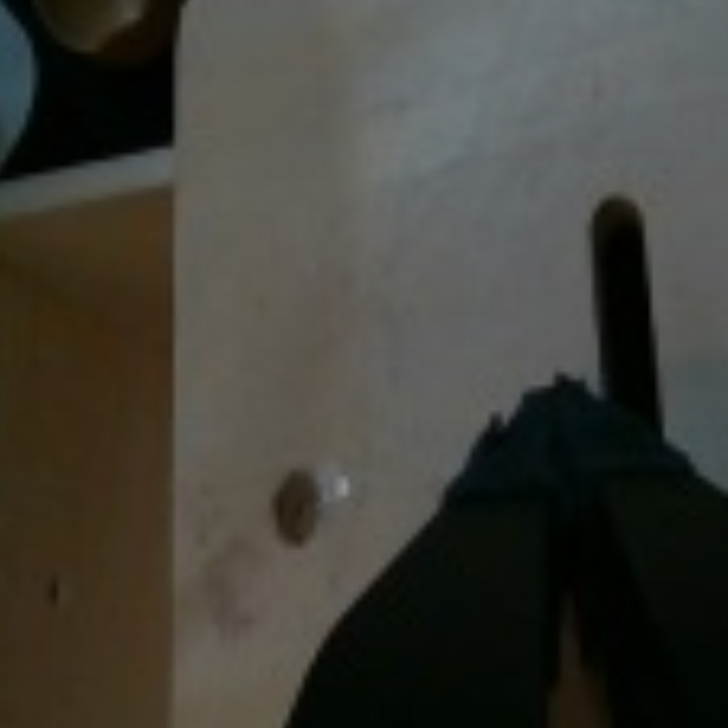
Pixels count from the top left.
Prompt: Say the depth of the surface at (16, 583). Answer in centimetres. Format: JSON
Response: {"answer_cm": 24.6}

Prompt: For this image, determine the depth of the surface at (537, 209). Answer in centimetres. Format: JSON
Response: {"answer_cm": 14.7}

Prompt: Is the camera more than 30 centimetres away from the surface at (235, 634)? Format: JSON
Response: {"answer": false}

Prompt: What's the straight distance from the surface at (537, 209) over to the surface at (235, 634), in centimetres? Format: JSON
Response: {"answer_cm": 6.5}

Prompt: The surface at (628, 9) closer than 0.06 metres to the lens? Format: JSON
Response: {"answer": false}

